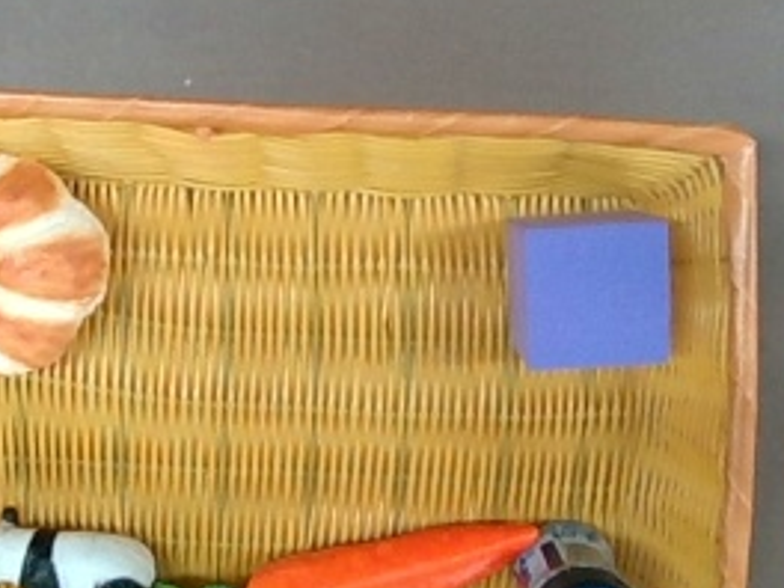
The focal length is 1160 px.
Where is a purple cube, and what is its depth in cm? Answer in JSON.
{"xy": [592, 292], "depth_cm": 47.8}
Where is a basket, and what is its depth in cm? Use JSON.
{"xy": [295, 378], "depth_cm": 54.7}
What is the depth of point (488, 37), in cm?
53.7
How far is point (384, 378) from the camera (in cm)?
54.7
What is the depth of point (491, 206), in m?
0.538
